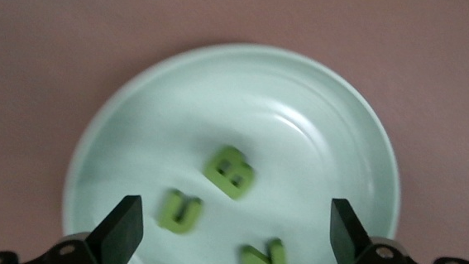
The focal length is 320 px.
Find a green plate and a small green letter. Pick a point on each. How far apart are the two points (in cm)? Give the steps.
Green plate: at (313, 141), depth ≈ 21.0 cm
Small green letter: at (227, 171), depth ≈ 19.7 cm
Offset across the image ≈ 5.7 cm
Depth offset = 21.0 - 19.7 = 1.3 cm
Total distance = √(offset across the image² + depth offset²) = √(5.7² + 1.3²) = 5.8 cm
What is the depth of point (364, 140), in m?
0.20
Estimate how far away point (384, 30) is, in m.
0.21
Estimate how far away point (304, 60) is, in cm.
18.2
